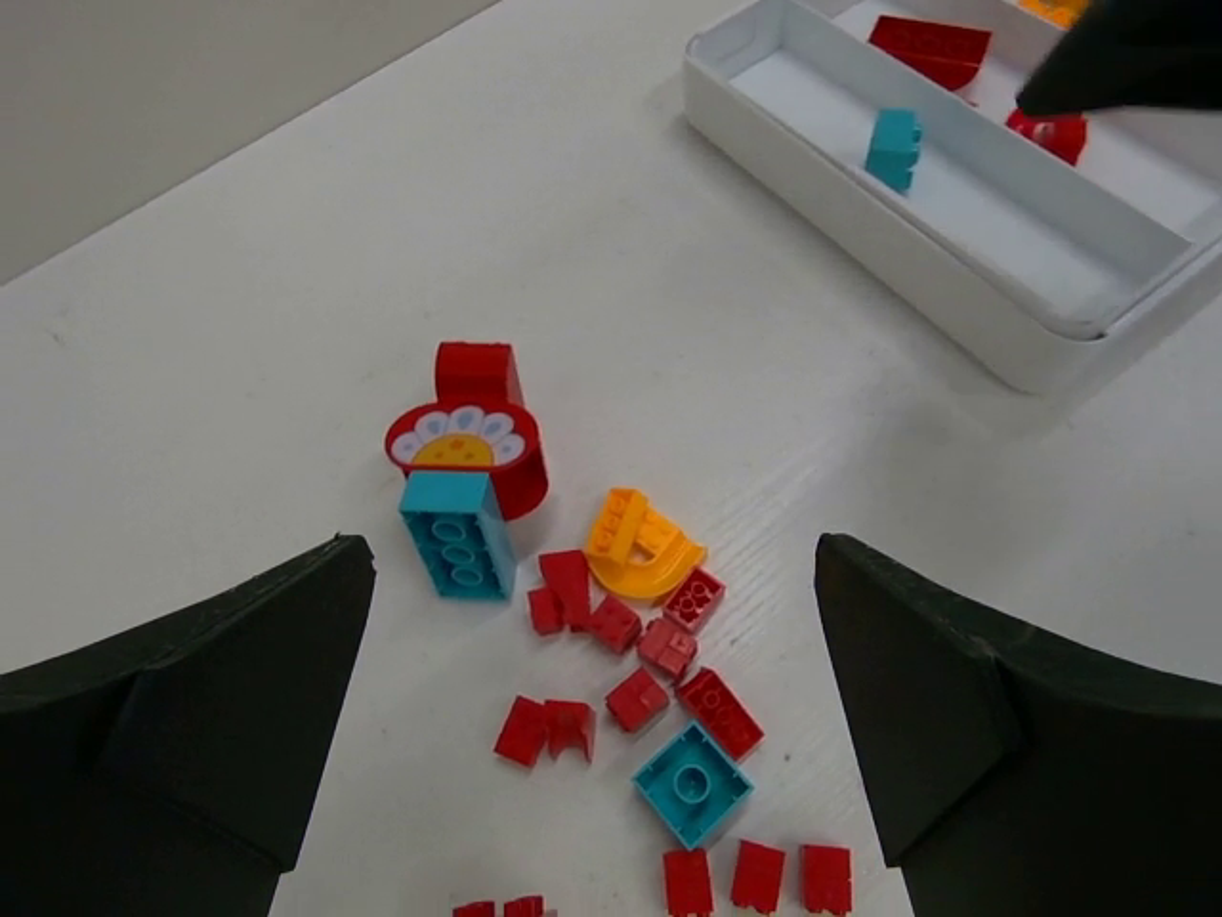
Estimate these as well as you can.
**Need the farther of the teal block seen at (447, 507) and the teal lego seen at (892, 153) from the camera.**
teal lego

